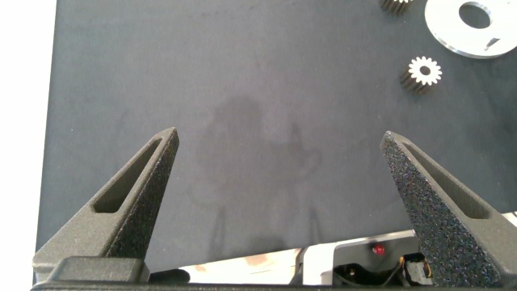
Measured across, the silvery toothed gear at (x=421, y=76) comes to 36 mm.
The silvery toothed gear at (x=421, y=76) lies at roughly 334 mm from the camera.
